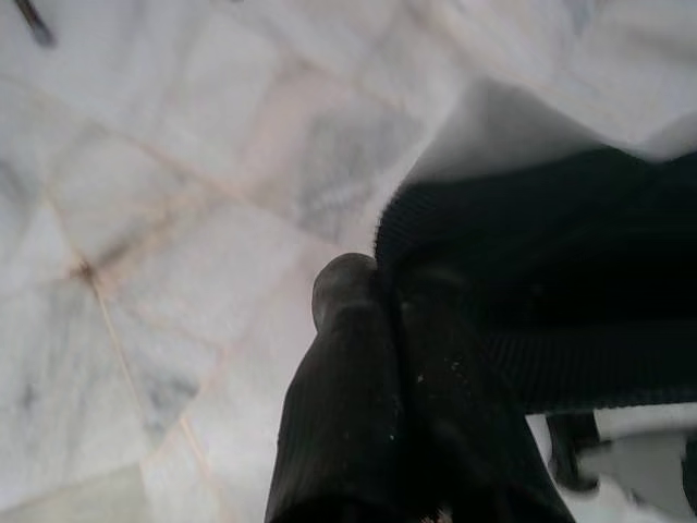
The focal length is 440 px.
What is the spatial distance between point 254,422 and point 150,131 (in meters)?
0.487

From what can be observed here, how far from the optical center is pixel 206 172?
685 millimetres

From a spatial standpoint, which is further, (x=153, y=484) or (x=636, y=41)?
(x=636, y=41)

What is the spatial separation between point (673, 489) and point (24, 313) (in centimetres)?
86.5

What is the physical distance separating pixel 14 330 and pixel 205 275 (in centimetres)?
30.9

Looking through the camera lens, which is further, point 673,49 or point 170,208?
point 673,49

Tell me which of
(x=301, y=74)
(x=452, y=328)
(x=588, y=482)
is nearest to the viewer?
(x=452, y=328)

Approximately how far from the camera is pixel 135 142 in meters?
0.692

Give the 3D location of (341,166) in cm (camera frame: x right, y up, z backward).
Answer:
(-1.1, 15.3, -68.6)

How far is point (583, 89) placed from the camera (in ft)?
2.390

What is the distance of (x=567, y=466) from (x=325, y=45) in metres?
0.733

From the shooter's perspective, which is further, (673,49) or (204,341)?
(673,49)

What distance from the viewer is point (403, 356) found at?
0.064m

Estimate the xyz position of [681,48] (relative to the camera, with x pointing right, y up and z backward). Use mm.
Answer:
(603, 389, -780)

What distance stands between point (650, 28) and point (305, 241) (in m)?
0.734

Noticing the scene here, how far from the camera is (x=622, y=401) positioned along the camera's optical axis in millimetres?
81

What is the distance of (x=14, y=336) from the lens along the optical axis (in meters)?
0.669

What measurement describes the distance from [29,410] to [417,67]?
2.662 ft

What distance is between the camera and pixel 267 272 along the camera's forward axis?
67.7 cm

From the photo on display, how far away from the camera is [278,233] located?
26.79 inches

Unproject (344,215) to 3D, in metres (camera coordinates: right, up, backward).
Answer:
(-0.006, 0.075, -0.680)

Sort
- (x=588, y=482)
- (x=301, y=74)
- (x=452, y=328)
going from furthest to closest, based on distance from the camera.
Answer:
(x=301, y=74)
(x=588, y=482)
(x=452, y=328)

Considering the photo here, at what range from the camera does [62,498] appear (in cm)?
65.7
